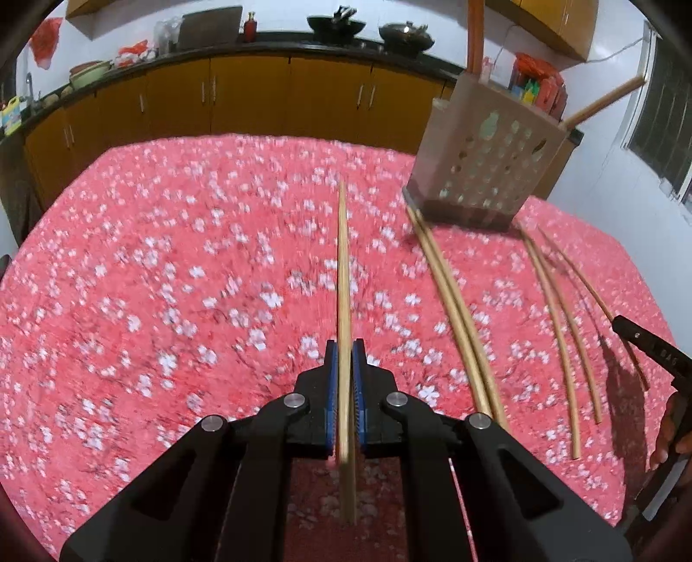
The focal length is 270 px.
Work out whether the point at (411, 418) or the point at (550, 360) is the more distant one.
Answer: Of the point at (411, 418) and the point at (550, 360), the one with the larger depth is the point at (550, 360).
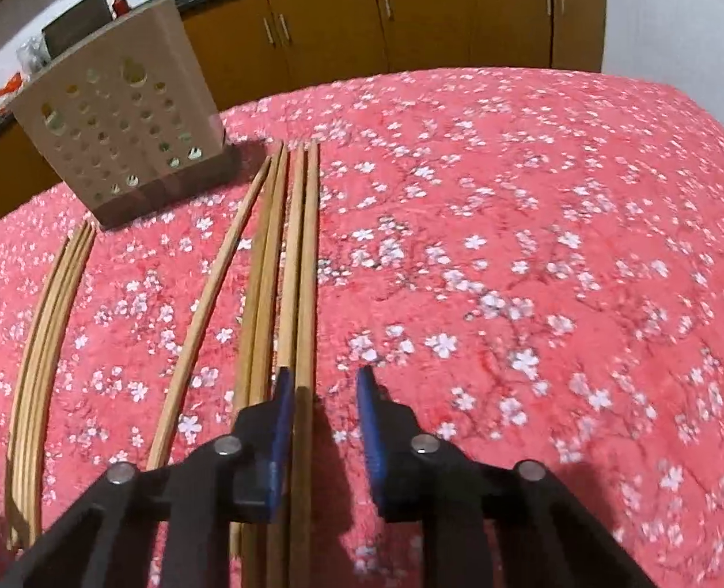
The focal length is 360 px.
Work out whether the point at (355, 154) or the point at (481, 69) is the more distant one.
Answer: Of the point at (355, 154) and the point at (481, 69), the one with the larger depth is the point at (481, 69).
